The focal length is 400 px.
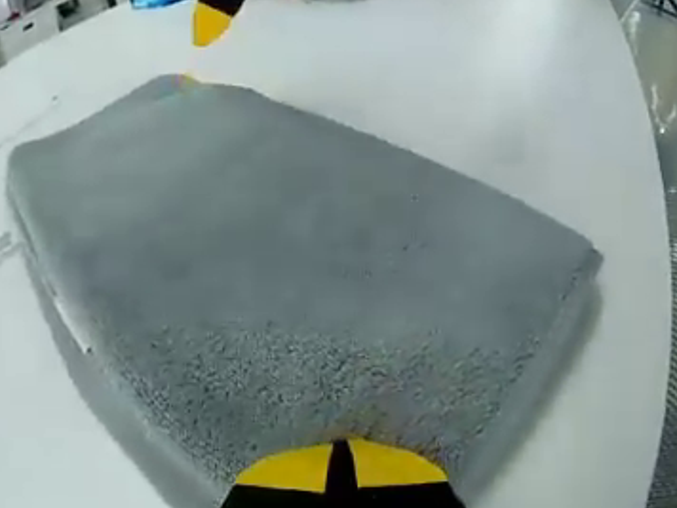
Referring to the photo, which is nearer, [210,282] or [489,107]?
[210,282]

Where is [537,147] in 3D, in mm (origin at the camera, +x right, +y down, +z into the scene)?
(130, -71, 237)

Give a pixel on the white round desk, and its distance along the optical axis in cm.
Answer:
[525, 65], 34.2 cm

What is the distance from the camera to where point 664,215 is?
0.635 ft

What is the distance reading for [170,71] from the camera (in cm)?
36.5

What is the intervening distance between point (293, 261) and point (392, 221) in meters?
0.044

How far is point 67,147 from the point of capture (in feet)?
0.752

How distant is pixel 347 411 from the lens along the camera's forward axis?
11.0cm

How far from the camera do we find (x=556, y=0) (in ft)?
2.143

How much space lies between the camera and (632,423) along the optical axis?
0.382ft

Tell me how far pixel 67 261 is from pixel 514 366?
0.189 metres

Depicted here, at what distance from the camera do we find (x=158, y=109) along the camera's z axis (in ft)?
0.832

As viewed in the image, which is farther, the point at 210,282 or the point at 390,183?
the point at 390,183

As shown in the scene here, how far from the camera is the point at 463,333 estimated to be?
12.5 centimetres

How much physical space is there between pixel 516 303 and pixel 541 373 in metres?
0.027

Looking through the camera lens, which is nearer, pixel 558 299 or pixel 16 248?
pixel 558 299

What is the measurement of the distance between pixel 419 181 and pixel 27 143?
0.292 m

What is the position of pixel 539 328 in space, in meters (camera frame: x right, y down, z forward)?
(0.069, 0.025, 0.125)
